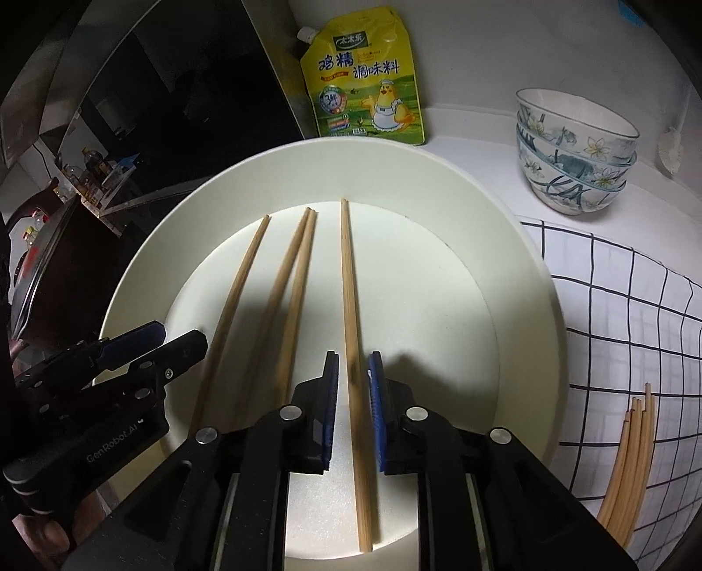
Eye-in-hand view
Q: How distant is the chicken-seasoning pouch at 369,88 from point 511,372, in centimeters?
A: 29.6 centimeters
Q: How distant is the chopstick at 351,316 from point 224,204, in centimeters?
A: 14.9 centimeters
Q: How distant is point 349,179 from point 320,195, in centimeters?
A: 3.1 centimeters
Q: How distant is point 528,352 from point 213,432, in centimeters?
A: 12.4 centimeters
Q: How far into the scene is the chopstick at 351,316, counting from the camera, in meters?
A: 0.162 meters
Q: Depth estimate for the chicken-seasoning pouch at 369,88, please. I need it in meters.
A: 0.228 meters
